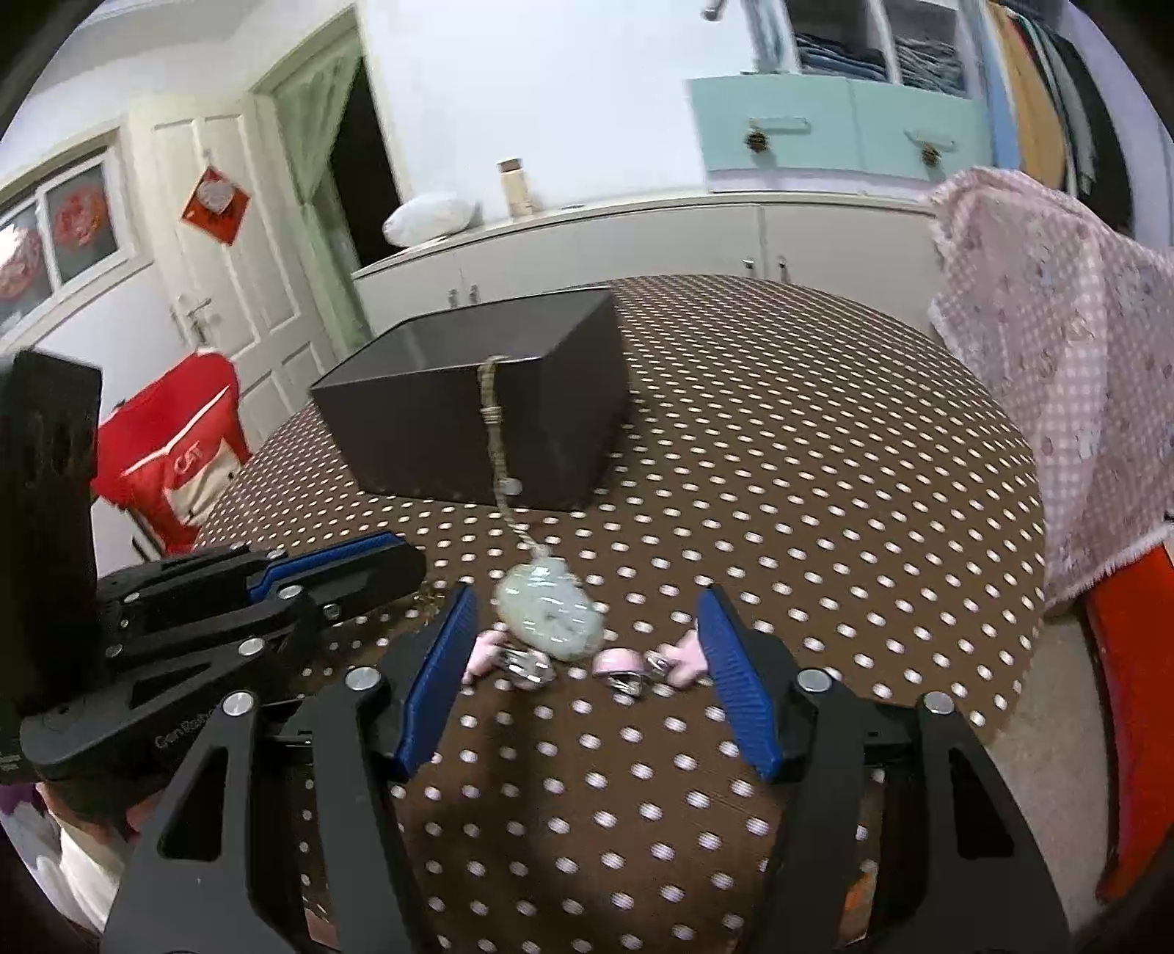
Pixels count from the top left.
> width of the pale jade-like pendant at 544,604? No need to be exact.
about 3 cm
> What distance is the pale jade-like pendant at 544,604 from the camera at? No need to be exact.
about 14 cm
